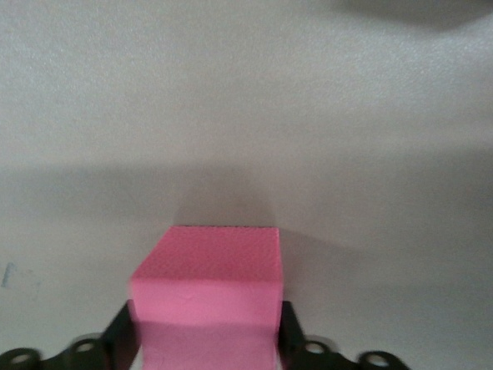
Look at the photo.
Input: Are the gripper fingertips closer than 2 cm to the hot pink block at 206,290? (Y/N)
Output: N
